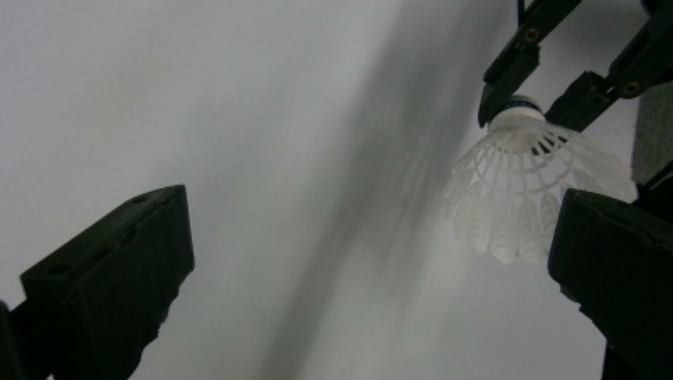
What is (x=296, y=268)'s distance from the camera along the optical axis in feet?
0.736

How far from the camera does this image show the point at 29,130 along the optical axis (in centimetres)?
23.6

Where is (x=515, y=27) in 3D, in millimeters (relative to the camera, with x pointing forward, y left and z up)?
(297, -147, 134)

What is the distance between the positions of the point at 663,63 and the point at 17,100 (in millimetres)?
354

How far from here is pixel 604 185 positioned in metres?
0.142

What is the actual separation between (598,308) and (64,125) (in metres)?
0.294

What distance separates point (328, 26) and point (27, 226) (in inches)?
9.51

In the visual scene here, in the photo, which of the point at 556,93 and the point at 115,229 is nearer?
the point at 115,229

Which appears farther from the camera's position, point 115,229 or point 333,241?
point 333,241

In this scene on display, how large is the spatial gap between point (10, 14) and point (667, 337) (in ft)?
1.257

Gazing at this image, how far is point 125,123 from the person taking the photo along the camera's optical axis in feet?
0.797

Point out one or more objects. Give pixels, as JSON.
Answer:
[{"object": "shuttlecock", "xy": [525, 187]}]

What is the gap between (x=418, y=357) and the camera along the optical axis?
0.215m

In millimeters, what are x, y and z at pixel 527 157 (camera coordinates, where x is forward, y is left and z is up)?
(170, -89, 15)

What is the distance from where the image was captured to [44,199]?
22.4cm

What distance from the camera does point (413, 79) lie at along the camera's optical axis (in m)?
0.272

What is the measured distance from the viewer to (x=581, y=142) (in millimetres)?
149

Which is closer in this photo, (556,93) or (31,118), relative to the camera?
(31,118)
